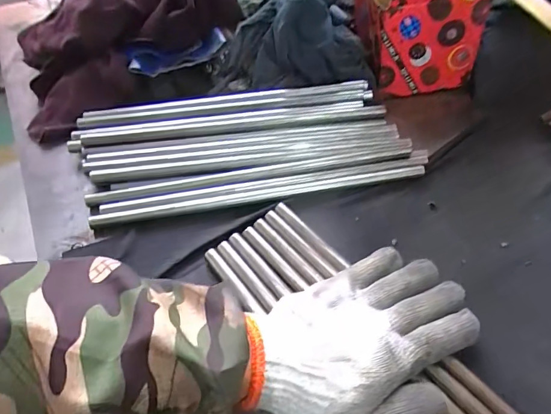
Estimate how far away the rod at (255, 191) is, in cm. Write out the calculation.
Edge pixels: (88, 219), (423, 165)
Physical size ≈ 35.8 cm
Apparent size = √((423 − 88)² + (219 − 165)²) = 339 px
Focal length ≈ 410 px
Depth = focal length × physical size ÷ apparent size = 410 × 35.8 ÷ 339 = 43.3 cm
